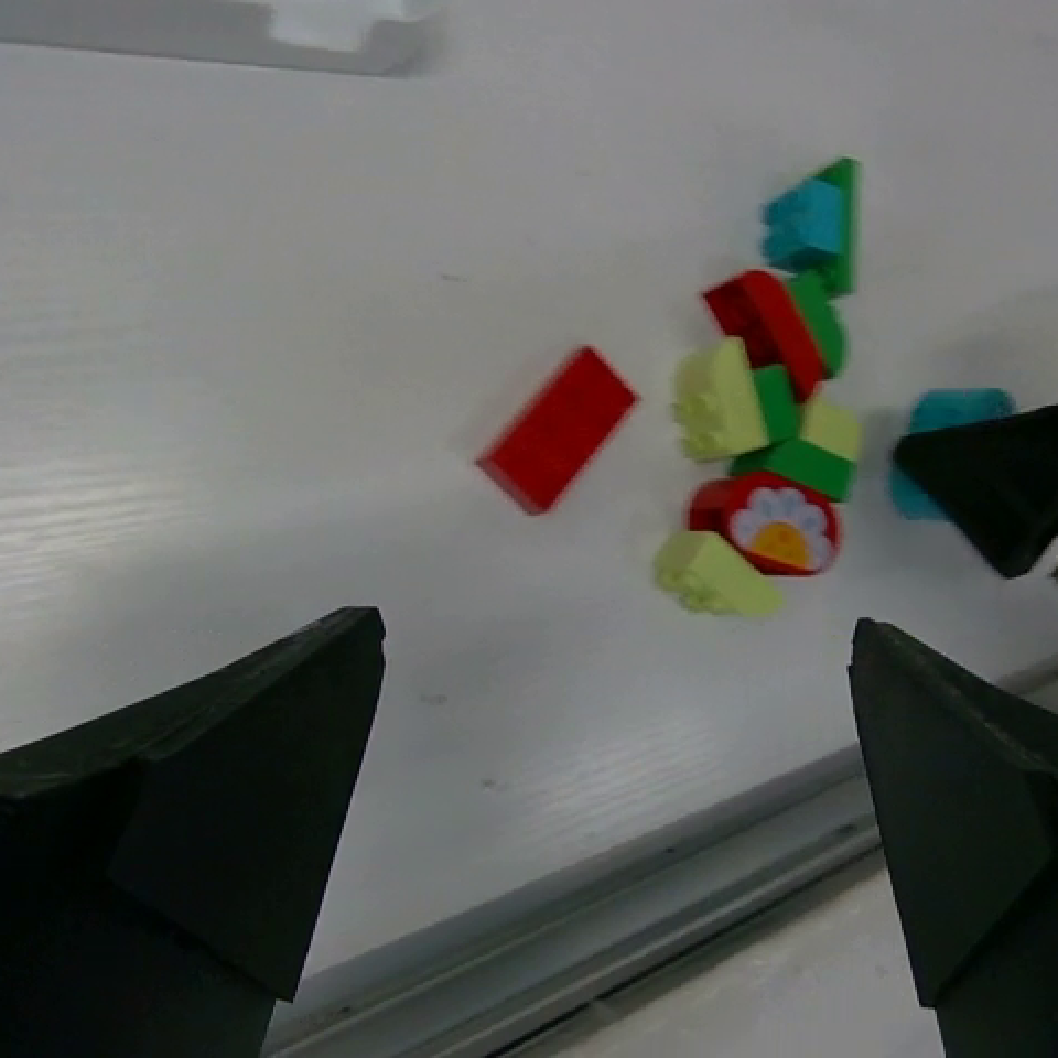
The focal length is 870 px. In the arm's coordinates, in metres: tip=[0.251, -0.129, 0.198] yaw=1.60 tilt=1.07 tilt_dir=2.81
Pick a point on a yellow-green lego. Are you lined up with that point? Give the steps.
Yellow-green lego: pixel (702, 571)
Where the gripper would land if lowered vertically: (344, 619)
Error right in the image ≈ 0.131 m
Error up in the image ≈ 0.020 m
Image right, in the arm's axes = (cos(yaw), sin(yaw)) = (cos(1.60), sin(1.60)) = (-0.029, 1.000)
Image up, in the arm's axes = (-sin(yaw), cos(yaw)) = (-1.000, -0.029)
Move = error right · image right + error up · image up = 0.131 · (-0.029, 1.000) + 0.020 · (-1.000, -0.029) = (-0.024, 0.130) m
Goal = tip + move = (0.251, -0.129) + (-0.024, 0.130) = (0.227, 0.001) m
Distance to move = √((-0.024)² + 0.130²) = 0.132 m
Lined up (within 0.02 m)? 0.132 ≥ 0.02, so no
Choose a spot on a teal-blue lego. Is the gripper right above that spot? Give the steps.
Teal-blue lego: pixel (805, 221)
Where the gripper would land if lowered vertically: (344, 619)
Error right in the image ≈ 0.183 m
Error up in the image ≈ 0.178 m
Image right, in the arm's axes = (cos(yaw), sin(yaw)) = (cos(1.60), sin(1.60)) = (-0.029, 1.000)
Image up, in the arm's axes = (-sin(yaw), cos(yaw)) = (-1.000, -0.029)
Move = error right · image right + error up · image up = 0.183 · (-0.029, 1.000) + 0.178 · (-1.000, -0.029) = (-0.183, 0.178) m
Goal = tip + move = (0.251, -0.129) + (-0.183, 0.178) = (0.068, 0.049) m
Distance to move = √((-0.183)² + 0.178²) = 0.255 m
Lined up (within 0.02 m)? 0.255 ≥ 0.02, so no
